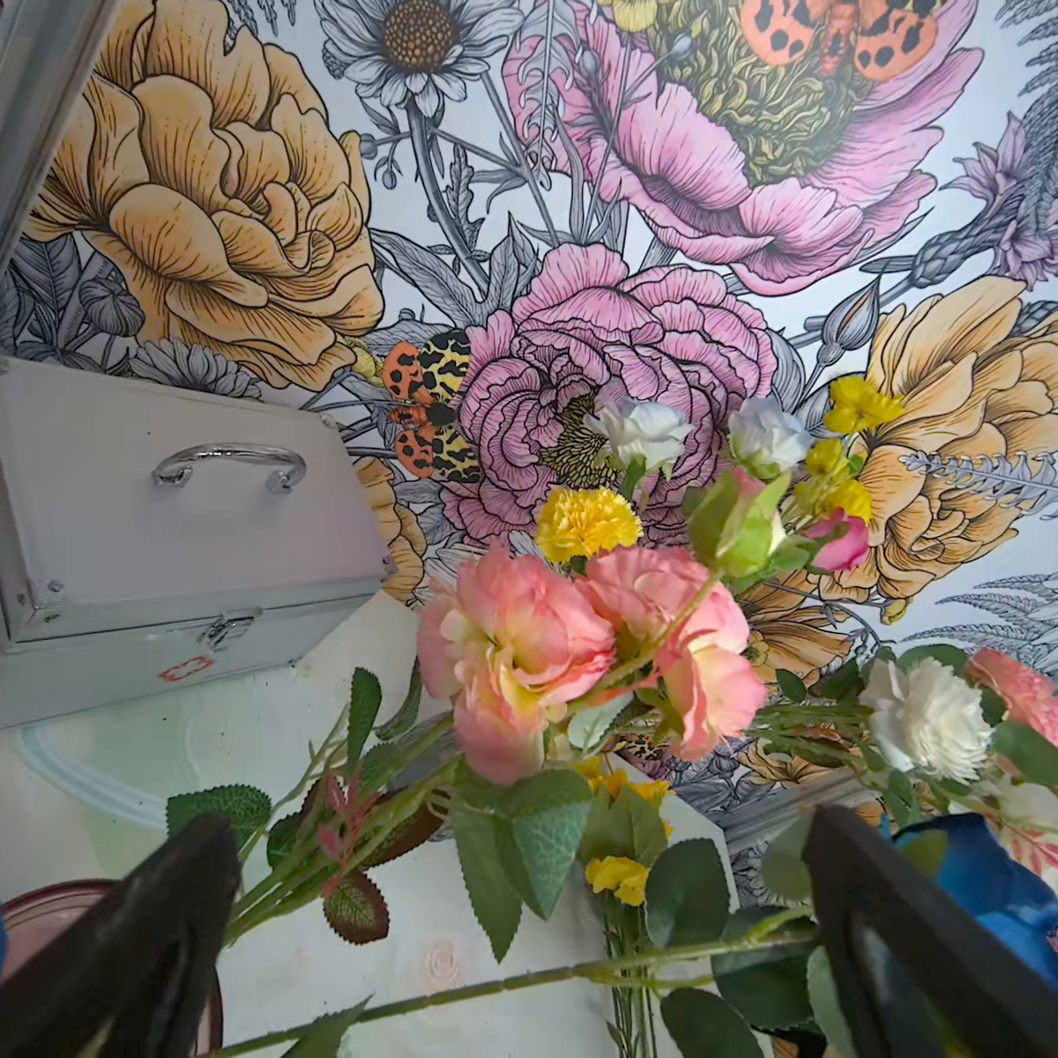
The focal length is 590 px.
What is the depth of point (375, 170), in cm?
45.8
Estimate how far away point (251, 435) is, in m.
0.453
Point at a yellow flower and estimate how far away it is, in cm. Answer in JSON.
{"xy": [589, 523], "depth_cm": 38.9}
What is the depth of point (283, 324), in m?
0.528
